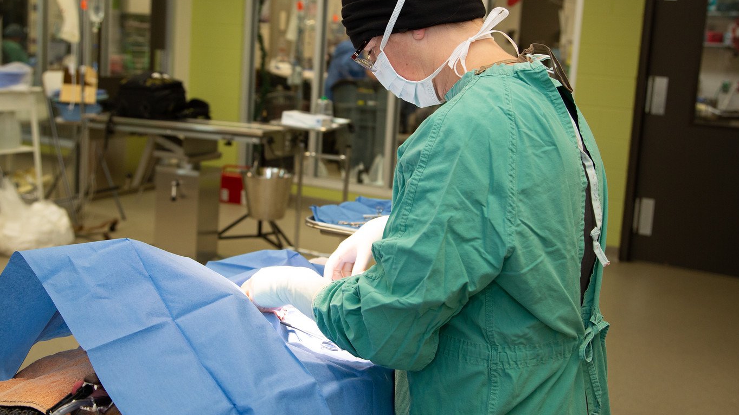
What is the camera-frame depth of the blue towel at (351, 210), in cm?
244.5
